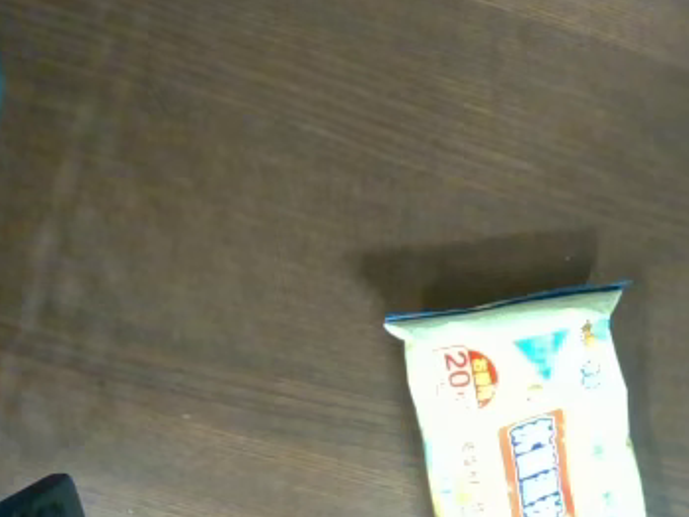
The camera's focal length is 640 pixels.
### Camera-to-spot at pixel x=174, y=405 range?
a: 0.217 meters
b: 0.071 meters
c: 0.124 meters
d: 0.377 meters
d

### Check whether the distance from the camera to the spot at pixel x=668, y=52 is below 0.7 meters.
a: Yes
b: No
a

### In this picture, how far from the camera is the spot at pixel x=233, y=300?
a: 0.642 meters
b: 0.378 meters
b

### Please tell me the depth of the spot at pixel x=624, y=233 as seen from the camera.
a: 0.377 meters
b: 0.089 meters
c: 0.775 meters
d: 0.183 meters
a

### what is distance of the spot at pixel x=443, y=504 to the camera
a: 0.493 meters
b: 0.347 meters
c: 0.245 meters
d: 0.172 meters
b

